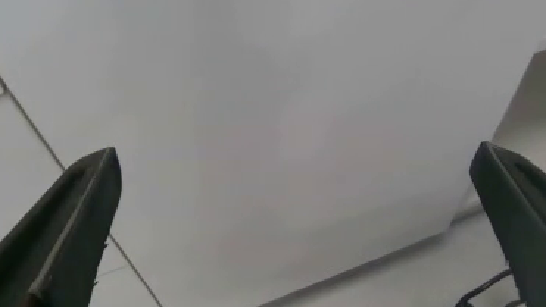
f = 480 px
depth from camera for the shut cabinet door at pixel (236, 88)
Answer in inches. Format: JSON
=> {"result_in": 11.9}
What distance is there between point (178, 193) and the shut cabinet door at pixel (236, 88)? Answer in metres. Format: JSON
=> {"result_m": 0.100}
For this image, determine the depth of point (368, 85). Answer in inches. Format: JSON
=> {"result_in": 13.9}
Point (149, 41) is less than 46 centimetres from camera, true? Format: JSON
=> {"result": true}
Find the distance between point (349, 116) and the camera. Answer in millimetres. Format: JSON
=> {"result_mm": 371}
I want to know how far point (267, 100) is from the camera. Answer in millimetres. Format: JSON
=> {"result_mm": 322}
